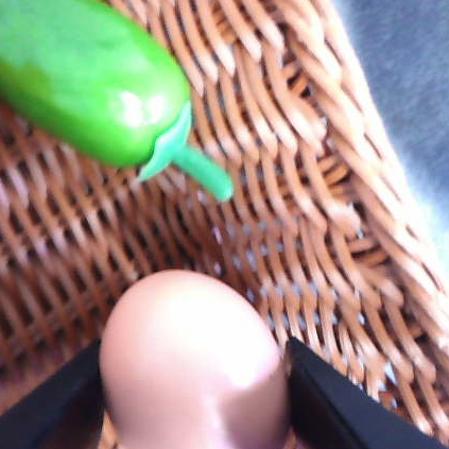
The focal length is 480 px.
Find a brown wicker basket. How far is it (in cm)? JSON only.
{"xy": [360, 245], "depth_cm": 11.7}
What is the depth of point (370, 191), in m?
0.111
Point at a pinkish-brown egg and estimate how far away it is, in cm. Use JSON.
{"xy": [196, 380], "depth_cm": 8.9}
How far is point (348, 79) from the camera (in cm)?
10.6
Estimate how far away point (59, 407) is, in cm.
8.2
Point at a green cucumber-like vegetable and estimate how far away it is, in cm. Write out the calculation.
Location: (51, 62)
Opposite edges: (25, 116), (99, 0)
Span in the image = √((99 - 25)² + (116 - 0)²) = 138 px
Real span ≈ 3.0 cm
Distance from the camera = focal length · real span / span in the image = 480 · 3.0 / 138 = 10.4 cm
